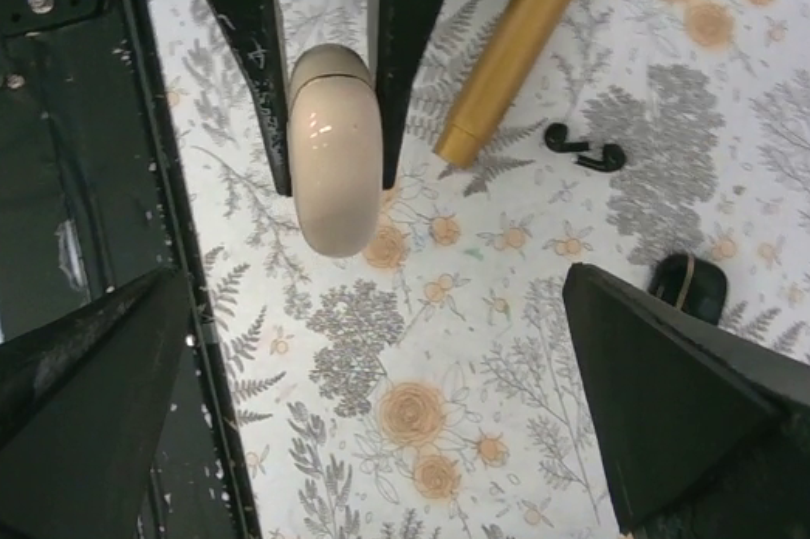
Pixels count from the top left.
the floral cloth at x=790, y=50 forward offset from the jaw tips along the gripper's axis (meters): 0.260
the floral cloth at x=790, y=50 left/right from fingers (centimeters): right 26.1
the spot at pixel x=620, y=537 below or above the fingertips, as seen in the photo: below
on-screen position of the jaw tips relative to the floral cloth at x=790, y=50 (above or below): below
